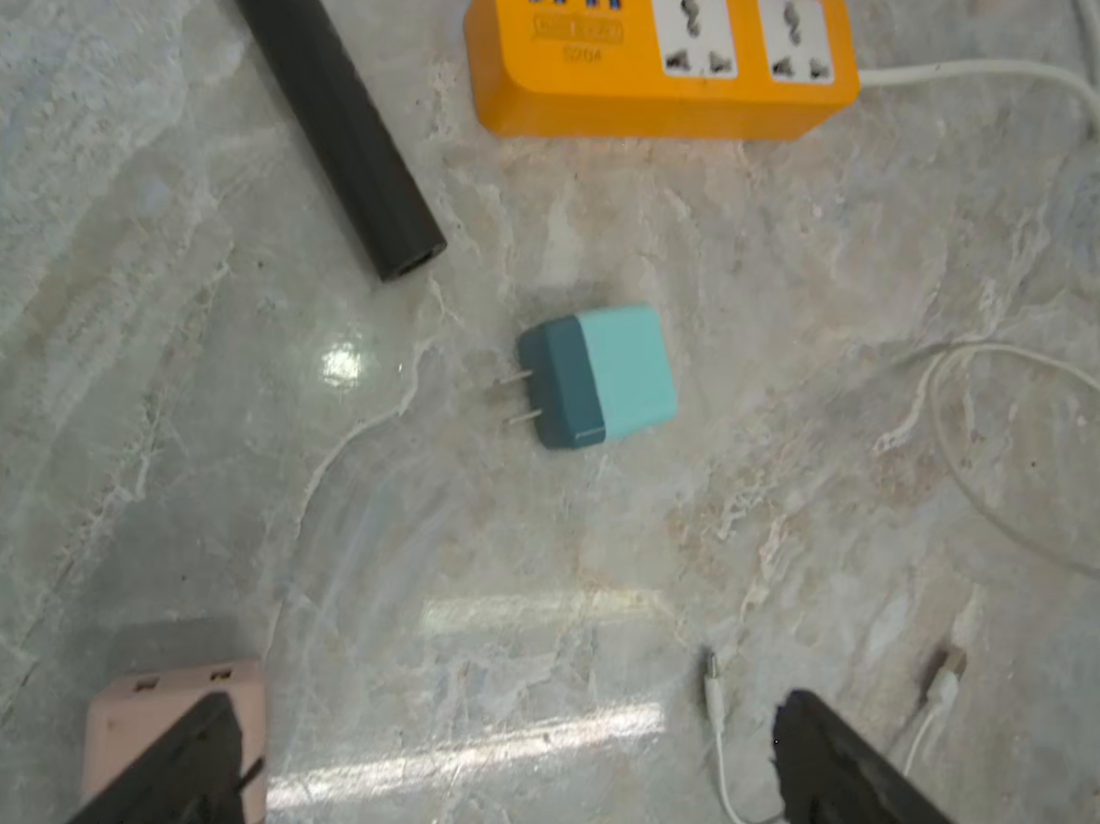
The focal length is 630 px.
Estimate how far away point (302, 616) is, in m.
0.19
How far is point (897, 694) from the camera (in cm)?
26.7
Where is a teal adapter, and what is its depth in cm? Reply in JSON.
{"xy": [590, 357], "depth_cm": 20.6}
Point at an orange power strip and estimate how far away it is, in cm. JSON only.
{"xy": [609, 46], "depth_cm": 22.0}
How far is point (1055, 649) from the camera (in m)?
0.30
